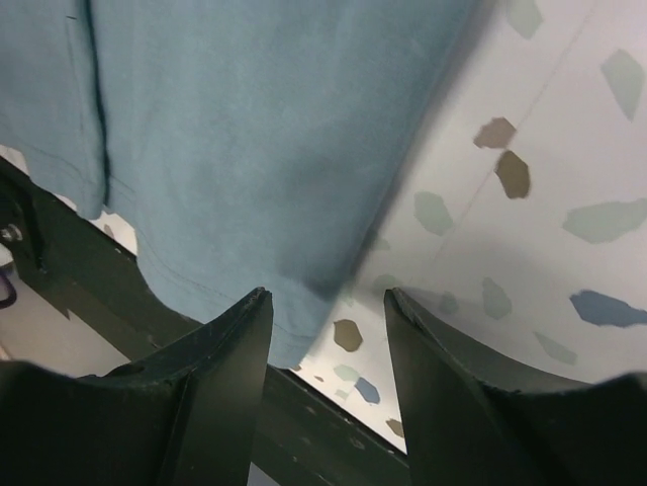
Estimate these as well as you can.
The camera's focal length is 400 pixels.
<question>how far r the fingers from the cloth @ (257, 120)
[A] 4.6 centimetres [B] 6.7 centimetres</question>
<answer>[B]</answer>
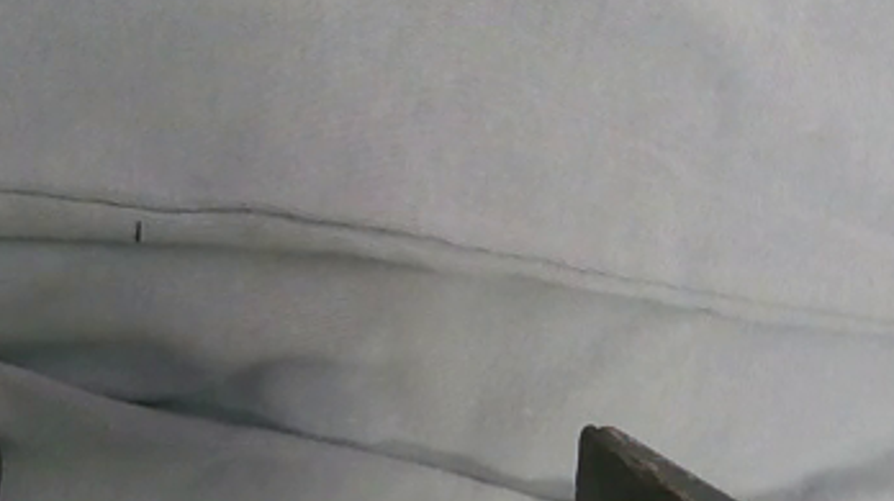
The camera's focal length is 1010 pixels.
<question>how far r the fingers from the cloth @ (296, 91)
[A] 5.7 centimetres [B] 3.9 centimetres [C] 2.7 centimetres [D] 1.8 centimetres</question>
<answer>[A]</answer>
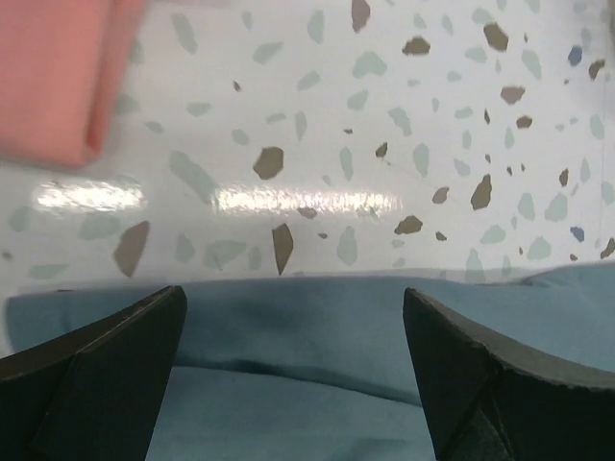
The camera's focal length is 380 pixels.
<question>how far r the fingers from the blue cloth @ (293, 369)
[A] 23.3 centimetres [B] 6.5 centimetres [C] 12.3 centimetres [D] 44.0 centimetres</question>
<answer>[B]</answer>
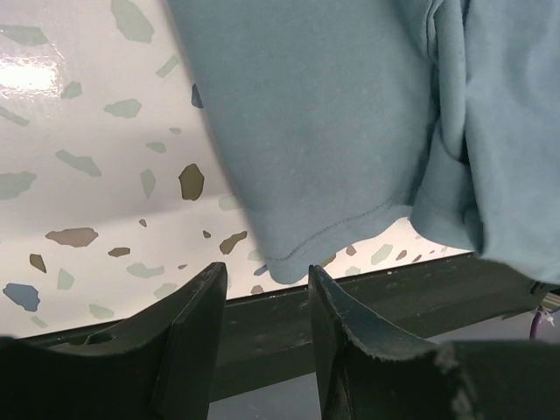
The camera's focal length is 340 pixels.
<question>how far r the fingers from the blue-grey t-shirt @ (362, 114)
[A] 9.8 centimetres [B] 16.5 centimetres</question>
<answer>[A]</answer>
